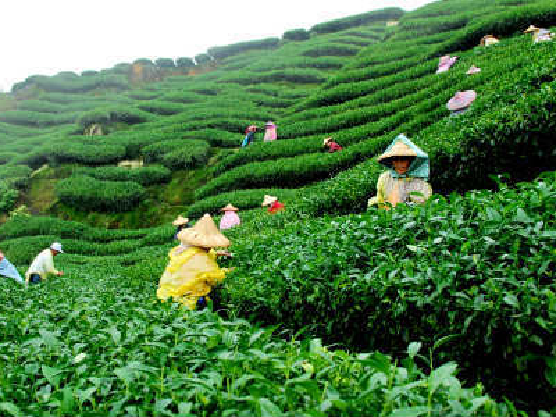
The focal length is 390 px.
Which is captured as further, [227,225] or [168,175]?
[168,175]

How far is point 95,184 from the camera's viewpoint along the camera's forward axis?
16.9 meters

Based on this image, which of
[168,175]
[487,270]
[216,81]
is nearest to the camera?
[487,270]

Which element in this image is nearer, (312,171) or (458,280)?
(458,280)

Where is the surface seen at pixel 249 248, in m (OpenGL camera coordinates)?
(-0.44, -0.59, -5.87)

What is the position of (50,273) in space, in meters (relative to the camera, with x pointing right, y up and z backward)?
(-5.38, -1.53, -8.74)

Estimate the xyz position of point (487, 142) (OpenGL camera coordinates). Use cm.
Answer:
(339, 108, -688)

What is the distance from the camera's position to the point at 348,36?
34.1 meters

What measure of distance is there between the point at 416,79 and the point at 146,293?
1552 centimetres

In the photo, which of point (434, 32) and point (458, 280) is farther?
point (434, 32)

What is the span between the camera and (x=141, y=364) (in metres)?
1.72

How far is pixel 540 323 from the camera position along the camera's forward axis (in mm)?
2188

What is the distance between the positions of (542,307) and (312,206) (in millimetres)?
6597

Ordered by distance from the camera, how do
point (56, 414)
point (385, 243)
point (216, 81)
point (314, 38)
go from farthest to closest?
1. point (314, 38)
2. point (216, 81)
3. point (385, 243)
4. point (56, 414)

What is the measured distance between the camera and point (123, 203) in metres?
16.6

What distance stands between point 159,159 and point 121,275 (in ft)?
36.9

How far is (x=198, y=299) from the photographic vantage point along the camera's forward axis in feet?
16.8

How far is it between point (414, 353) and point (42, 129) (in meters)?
36.2

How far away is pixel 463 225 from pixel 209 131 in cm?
1748

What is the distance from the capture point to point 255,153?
16.4 metres

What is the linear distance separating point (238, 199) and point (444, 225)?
10.6m

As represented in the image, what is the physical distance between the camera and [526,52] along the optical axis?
12.7 meters

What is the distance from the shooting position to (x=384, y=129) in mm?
14162
